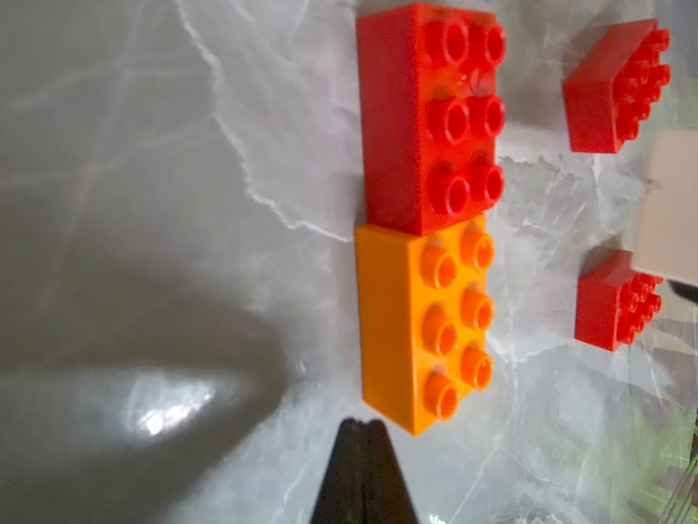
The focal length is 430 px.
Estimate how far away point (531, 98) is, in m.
0.169
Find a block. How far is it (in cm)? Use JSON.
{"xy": [433, 52], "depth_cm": 9.4}
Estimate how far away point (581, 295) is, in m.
0.224
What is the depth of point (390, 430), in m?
0.132
